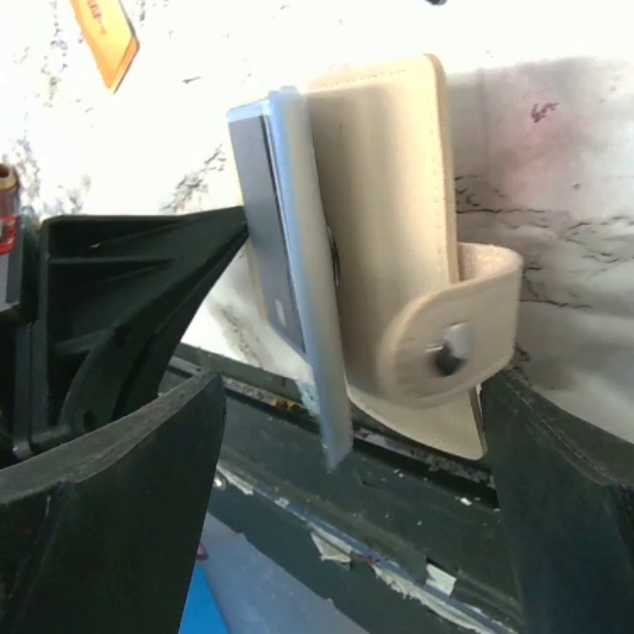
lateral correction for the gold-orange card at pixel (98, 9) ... left
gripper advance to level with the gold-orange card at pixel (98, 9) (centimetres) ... 22.9
